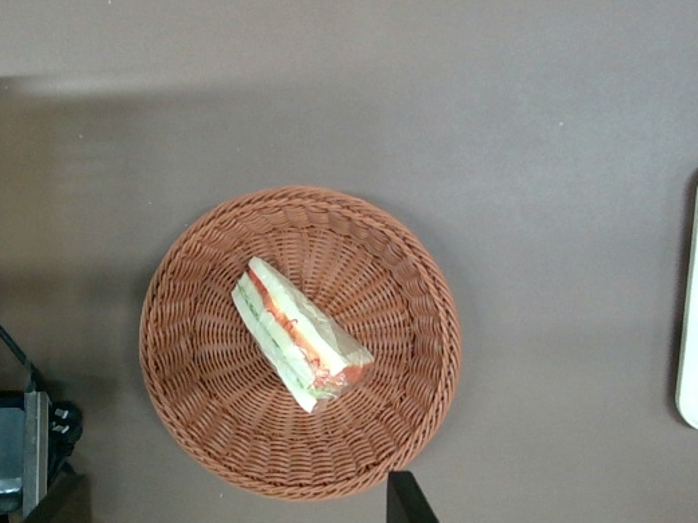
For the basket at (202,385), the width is 11.5 inches.
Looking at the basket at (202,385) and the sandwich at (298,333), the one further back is the basket.
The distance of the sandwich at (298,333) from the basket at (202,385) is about 6.3 inches.
